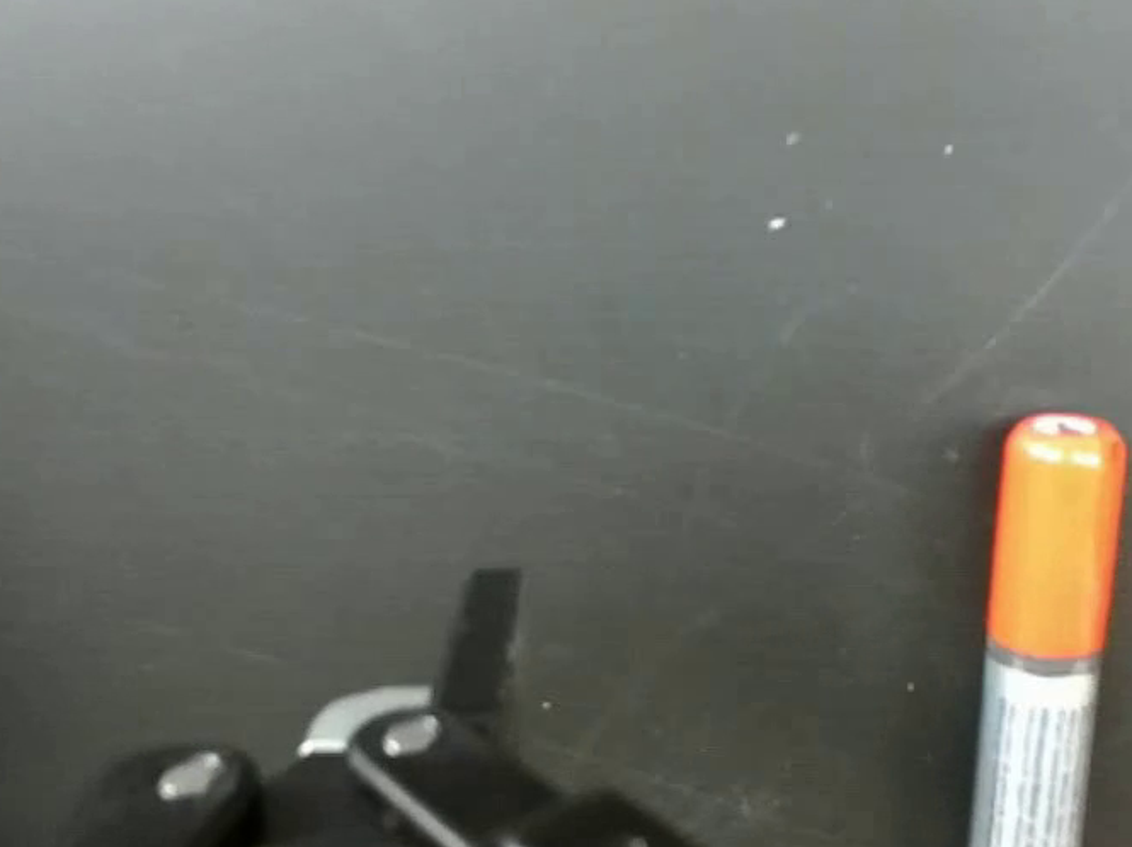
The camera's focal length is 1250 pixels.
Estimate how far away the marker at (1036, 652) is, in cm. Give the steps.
Real size: about 1.7 cm
Edges: (985, 646), (1100, 660)
Size in the image = sqrt((1100 - 985)^2 + (660 - 646)^2) = 116 px
Distance from the camera = focal length * real size / size in the image = 1250 * 1.7 / 116 = 18.3 cm
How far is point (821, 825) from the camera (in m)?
0.231
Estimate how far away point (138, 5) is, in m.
0.198
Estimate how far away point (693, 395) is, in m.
0.209
